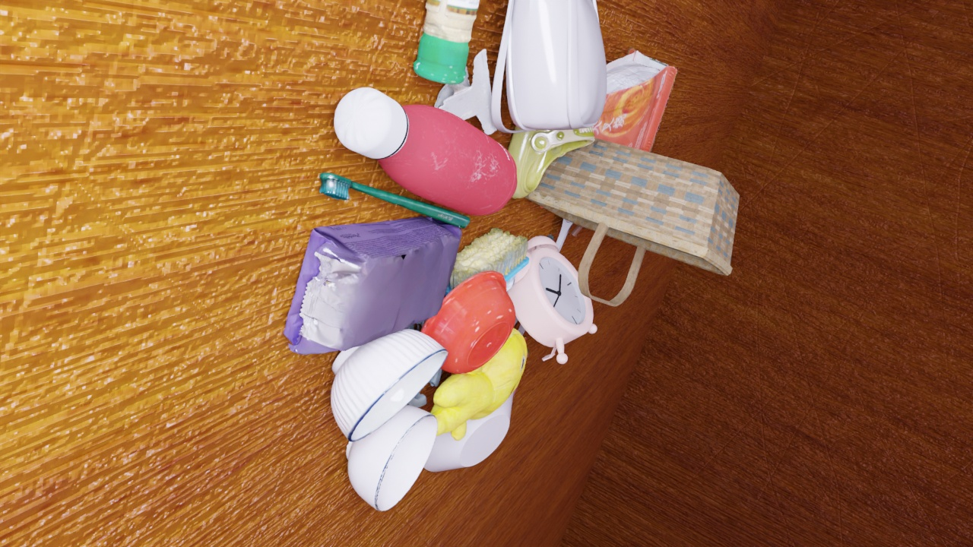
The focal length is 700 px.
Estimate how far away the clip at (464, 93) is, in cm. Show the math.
Edges: (484, 49), (485, 133)
Physical size parallel to the image plane ≈ 7.6 cm
Apparent size = √((485 − 484)² + (133 − 49)²) = 84 px
Distance = focal length × physical size ÷ apparent size = 700 × 7.6 ÷ 84 = 63.3 cm
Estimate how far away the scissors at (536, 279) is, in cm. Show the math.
Edges: (536, 236), (536, 336)
Physical size parallel to the image plane ≈ 15.1 cm
Apparent size = 336 − 236 = 100 px
Distance = focal length × physical size ÷ apparent size = 700 × 15.1 ÷ 100 = 105.7 cm
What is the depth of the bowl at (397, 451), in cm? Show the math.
Edges: (349, 480), (436, 422)
Physical size parallel to the image plane ≈ 11.3 cm
Apparent size = √((436 − 349)² + (480 − 422)²) = 105 px
Distance = focal length × physical size ÷ apparent size = 700 × 11.3 ÷ 105 = 75.3 cm
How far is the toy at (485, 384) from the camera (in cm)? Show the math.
Edges: (437, 422), (527, 347)
Physical size parallel to the image plane ≈ 14.7 cm
Apparent size = √((527 − 437)² + (422 − 347)²) = 117 px
Distance = focal length × physical size ÷ apparent size = 700 × 14.7 ÷ 117 = 87.9 cm
